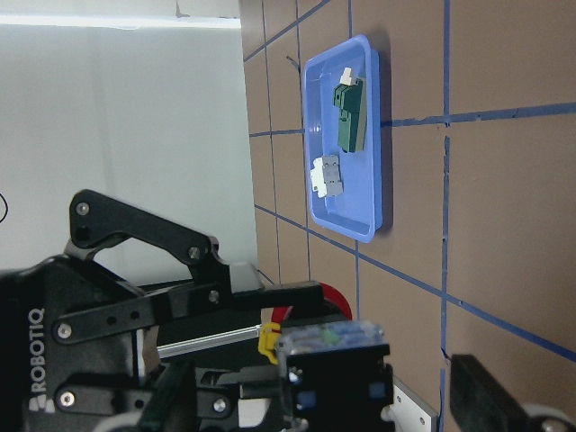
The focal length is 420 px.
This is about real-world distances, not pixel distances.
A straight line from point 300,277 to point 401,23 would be 65.3 cm long.
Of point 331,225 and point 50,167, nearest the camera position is point 331,225.
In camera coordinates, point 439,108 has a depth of 53.1 cm.
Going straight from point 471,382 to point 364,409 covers 3.4 cm.
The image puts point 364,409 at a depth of 13.0 cm.
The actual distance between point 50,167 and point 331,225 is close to 144.5 cm.
